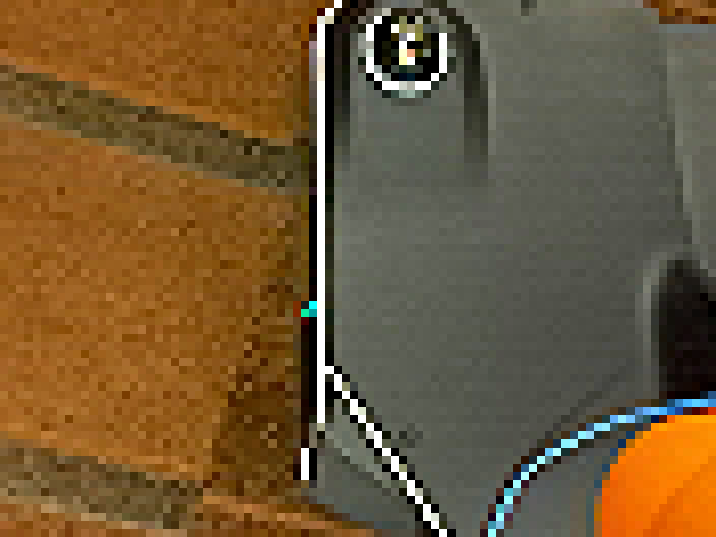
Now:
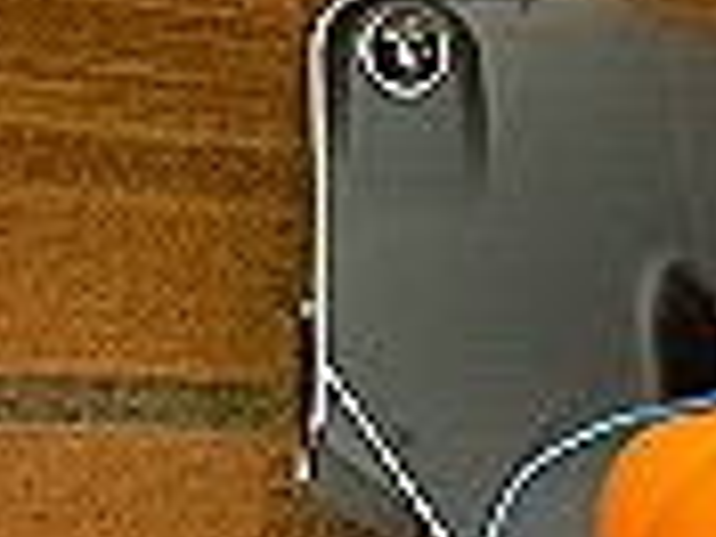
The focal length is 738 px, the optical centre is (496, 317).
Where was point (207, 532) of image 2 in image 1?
[215, 275]
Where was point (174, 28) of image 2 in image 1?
out of view
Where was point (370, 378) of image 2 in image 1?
moved
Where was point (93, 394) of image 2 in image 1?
[138, 122]
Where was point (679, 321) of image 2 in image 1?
on the gripper
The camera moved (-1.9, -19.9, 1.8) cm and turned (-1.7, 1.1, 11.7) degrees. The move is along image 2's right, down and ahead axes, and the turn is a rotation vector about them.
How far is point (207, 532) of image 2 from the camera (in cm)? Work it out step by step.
Same point in image 1: (215, 275)
Lens distortion: small
Without the rotation = (215, 275) rotated by (1.7, -1.1, -11.7) degrees = (194, 313)
Disparity in y = 313 - 532 = -219 px
Pixels from centre = 313 - 317 = -4 px
Depth = (focal length × move down - pixels from centre × move ahead) / disparity = (738 × (-19.9) - (-4) × 1.8) / (-219) = (-14686.2 - (-7.2)) / (-219) = -14679 / (-219) = 67.0 cm
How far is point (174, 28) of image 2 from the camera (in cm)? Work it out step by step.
Same point in image 1: out of view, so can't triangulate
Estimated depth ≈ 69.9 cm
